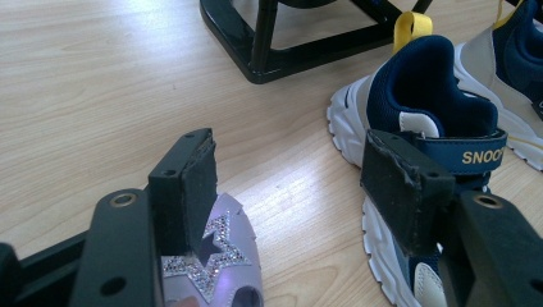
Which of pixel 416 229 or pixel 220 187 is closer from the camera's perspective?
pixel 416 229

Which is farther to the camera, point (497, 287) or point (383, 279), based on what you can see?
point (383, 279)

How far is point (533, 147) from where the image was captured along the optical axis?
28.2cm

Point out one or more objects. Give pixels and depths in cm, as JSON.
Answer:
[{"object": "lilac sandal", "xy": [214, 269], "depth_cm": 14.0}]

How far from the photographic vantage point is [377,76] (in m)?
0.213

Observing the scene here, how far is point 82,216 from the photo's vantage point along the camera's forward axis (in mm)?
191

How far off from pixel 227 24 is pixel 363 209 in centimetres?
24.3

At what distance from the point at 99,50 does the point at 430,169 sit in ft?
1.027

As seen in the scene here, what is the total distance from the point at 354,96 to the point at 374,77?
0.030 m

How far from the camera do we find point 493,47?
27.1 centimetres

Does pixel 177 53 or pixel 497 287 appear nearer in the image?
pixel 497 287

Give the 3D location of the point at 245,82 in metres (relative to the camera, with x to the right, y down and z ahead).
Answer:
(-0.027, -0.073, 0.286)

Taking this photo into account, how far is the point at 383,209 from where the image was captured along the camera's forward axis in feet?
0.308

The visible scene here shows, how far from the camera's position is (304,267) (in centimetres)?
19.8

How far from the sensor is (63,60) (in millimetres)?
262

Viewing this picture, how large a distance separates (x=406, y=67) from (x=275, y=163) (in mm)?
125

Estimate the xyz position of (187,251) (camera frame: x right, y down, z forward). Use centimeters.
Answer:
(-2.4, 2.8, 8.0)

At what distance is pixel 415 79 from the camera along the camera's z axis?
8.48 inches
